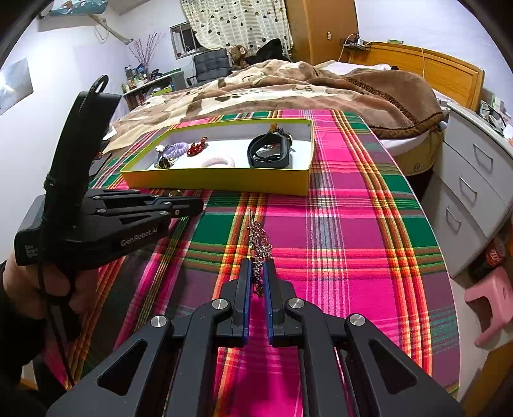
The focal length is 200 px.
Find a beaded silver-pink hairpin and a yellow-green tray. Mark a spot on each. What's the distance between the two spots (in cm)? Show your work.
Beaded silver-pink hairpin: at (260, 240), depth ≈ 14.3 cm
Yellow-green tray: at (217, 182), depth ≈ 21.9 cm
Offset across the image ≈ 7.3 cm
Depth offset = 21.9 − 14.3 = 7.6 cm
Total distance = √(offset across the image² + depth offset²) = √(7.3² + 7.6²) = 10.5 cm
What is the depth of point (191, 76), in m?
2.05
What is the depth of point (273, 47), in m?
1.79
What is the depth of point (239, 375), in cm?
9.6
